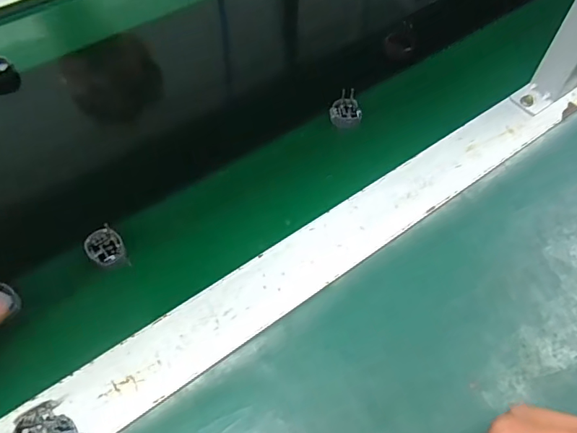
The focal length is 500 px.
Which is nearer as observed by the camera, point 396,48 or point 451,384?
point 451,384

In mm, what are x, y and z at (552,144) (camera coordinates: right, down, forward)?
(237, -65, 440)

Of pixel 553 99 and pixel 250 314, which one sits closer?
pixel 250 314

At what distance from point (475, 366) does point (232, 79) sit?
82.7 centimetres

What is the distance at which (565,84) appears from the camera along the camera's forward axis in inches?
18.03

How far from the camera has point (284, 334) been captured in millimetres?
346

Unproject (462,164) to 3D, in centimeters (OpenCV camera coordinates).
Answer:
(15.1, -4.5, 42.7)

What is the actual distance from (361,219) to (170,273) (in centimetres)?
16.3

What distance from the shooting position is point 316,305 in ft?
1.173

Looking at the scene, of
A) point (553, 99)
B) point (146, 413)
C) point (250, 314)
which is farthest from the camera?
point (553, 99)

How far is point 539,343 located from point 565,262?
72 millimetres

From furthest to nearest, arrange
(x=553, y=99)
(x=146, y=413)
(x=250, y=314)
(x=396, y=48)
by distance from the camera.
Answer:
(x=396, y=48)
(x=553, y=99)
(x=250, y=314)
(x=146, y=413)

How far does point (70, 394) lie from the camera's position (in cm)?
32.2

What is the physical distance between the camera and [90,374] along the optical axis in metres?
0.329

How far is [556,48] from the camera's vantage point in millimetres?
440

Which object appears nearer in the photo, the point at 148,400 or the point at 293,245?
the point at 148,400

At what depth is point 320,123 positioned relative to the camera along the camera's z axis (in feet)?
1.575

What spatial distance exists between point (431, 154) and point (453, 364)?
185mm

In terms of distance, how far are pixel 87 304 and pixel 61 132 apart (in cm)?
65.0

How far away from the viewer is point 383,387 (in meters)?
0.327

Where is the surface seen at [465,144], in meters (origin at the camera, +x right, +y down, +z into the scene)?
(0.160, -0.065, 0.442)

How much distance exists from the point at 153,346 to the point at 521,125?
370 millimetres

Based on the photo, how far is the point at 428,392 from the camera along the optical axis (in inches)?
12.79
